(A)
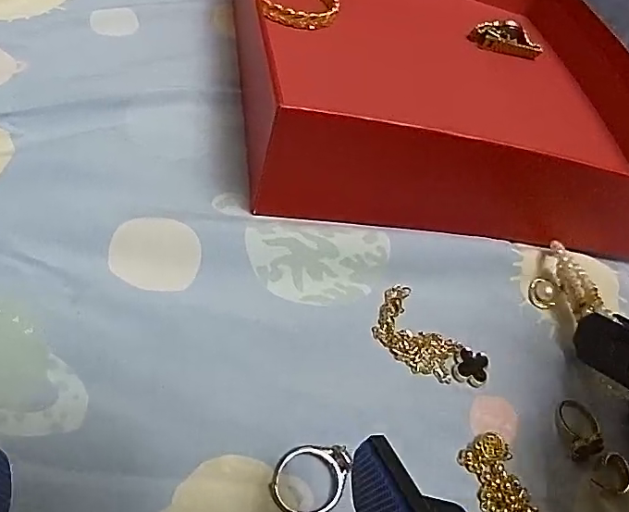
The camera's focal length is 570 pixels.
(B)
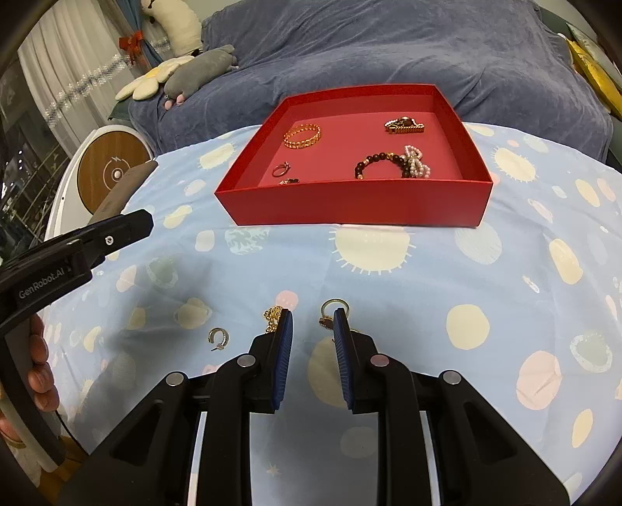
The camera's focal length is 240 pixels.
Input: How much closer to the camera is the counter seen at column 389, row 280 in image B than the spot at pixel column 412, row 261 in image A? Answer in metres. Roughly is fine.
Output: 0.04 m
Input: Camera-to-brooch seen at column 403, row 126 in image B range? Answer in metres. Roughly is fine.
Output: 0.26 m
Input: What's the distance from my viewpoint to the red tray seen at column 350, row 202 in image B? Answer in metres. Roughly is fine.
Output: 0.19 m
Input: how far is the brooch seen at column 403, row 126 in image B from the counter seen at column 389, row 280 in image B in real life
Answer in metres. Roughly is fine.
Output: 0.22 m
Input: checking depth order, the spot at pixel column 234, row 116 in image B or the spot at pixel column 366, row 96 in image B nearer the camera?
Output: the spot at pixel column 366, row 96 in image B
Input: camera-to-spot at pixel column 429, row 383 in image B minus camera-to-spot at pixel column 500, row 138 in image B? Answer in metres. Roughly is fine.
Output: -0.17 m
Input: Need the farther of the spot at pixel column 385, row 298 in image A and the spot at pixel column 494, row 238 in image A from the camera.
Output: the spot at pixel column 494, row 238 in image A
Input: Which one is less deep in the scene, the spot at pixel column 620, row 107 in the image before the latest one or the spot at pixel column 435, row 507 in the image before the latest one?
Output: the spot at pixel column 435, row 507 in the image before the latest one
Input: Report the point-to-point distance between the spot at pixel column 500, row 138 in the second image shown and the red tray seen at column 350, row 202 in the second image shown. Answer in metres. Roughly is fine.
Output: 0.28 m
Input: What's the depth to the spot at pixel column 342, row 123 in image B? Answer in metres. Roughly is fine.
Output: 0.32 m
